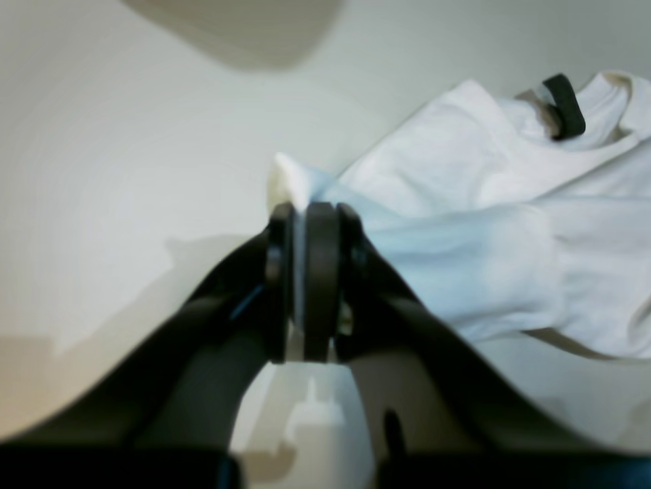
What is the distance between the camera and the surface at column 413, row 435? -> Approximately 0.065 m.
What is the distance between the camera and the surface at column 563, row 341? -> Approximately 0.238 m.
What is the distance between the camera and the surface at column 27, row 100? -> Approximately 0.192 m.
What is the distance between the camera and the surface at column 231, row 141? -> Approximately 0.215 m.
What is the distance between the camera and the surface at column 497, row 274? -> Approximately 0.213 m.
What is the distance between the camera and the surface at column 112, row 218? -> Approximately 0.187 m.
